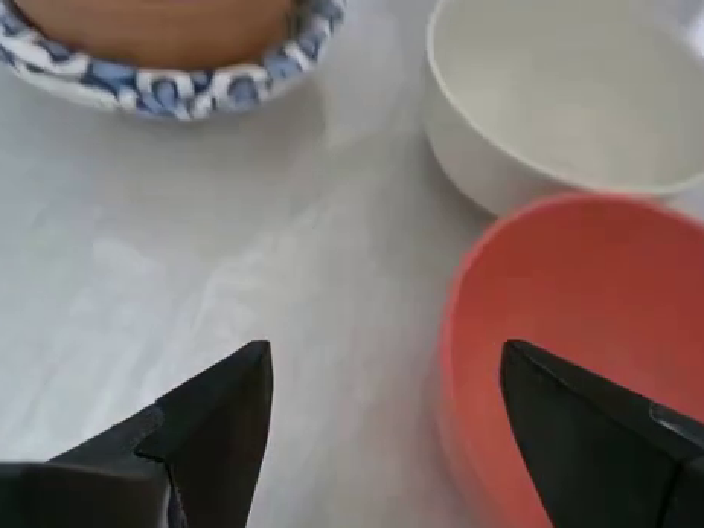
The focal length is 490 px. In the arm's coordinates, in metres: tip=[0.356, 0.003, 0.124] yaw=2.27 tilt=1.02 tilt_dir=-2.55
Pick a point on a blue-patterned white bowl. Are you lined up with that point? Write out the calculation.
Blue-patterned white bowl: pixel (104, 84)
Going straight down, the gripper lands at: (317, 497)
Gap right in the image ≈ -0.112 m
Gap up in the image ≈ 0.154 m
Image right, in the arm's axes = (cos(yaw), sin(yaw)) = (cos(2.27), sin(2.27)) = (-0.644, 0.765)
Image up, in the arm's axes = (-sin(yaw), cos(yaw)) = (-0.765, -0.644)
Move = gap right × image right + gap up × image up = -0.112 × (-0.644, 0.765) + 0.154 × (-0.765, -0.644) = (-0.046, -0.185) m
Target = tip + move = (0.356, 0.003) + (-0.046, -0.185) = (0.310, -0.182) m
Distance to move = √((-0.046)² + (-0.185)²) = 0.191 m
Lined up (within 0.02 m)? 0.191 ≥ 0.02, so no
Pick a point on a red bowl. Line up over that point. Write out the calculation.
Red bowl: pixel (599, 276)
Going straight down, the gripper lands at: (317, 497)
Gap right in the image ≈ 0.121 m
Gap up in the image ≈ 0.086 m
Image right, in the arm's axes = (cos(yaw), sin(yaw)) = (cos(2.27), sin(2.27)) = (-0.644, 0.765)
Image up, in the arm's axes = (-sin(yaw), cos(yaw)) = (-0.765, -0.644)
Move = gap right × image right + gap up × image up = 0.121 × (-0.644, 0.765) + 0.086 × (-0.765, -0.644) = (-0.144, 0.037) m
Target = tip + move = (0.356, 0.003) + (-0.144, 0.037) = (0.212, 0.040) m
Distance to move = √((-0.144)² + 0.037²) = 0.149 m
Lined up to begin with (within 0.02 m)? 0.149 ≥ 0.02, so no
